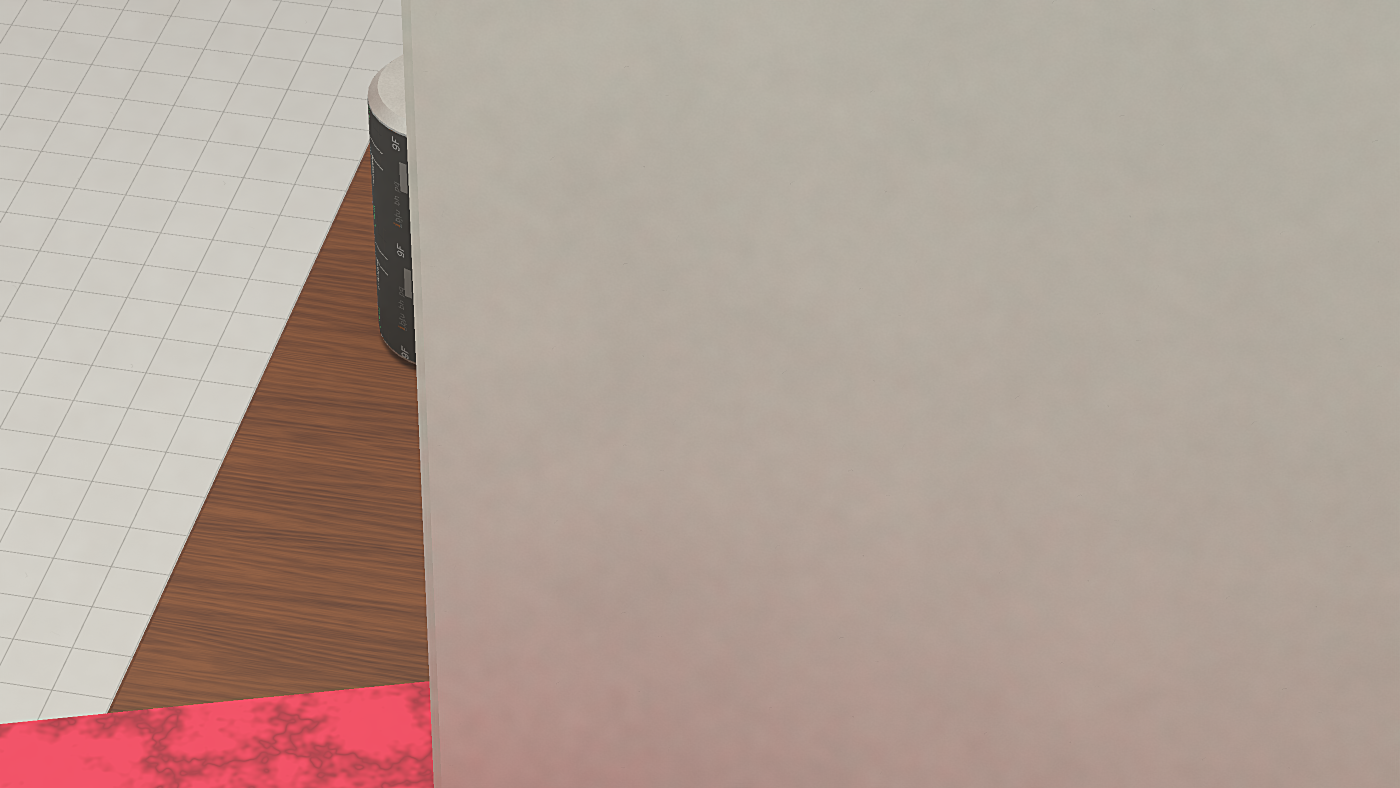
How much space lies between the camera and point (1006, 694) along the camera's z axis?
1.17m

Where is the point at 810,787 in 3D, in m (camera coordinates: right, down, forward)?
(0.037, 0.131, 1.210)

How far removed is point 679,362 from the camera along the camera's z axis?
110.4cm

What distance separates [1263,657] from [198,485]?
52.63 inches

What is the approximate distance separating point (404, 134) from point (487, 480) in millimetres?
289

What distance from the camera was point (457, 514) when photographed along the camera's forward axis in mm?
1157

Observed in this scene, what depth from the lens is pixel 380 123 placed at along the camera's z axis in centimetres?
140.8

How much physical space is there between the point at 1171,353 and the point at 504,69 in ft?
0.70

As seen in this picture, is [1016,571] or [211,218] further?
[211,218]

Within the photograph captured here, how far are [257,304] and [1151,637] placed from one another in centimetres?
146.3

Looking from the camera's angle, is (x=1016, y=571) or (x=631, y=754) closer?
(x=1016, y=571)

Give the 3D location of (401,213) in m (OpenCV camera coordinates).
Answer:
(-0.117, -0.071, 1.427)

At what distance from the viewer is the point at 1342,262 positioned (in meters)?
1.04

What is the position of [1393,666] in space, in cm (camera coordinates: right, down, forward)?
(21.8, 8.6, 113.8)

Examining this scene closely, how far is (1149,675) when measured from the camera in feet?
3.79

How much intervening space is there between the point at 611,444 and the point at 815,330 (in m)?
0.08

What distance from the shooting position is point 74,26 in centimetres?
279.5

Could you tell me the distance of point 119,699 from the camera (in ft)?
4.35

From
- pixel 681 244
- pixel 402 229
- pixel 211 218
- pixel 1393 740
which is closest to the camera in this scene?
pixel 681 244

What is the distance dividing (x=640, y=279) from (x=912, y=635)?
6.27 inches

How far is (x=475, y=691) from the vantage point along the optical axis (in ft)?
3.96

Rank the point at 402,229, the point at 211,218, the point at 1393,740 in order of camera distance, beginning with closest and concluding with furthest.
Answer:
1. the point at 1393,740
2. the point at 402,229
3. the point at 211,218
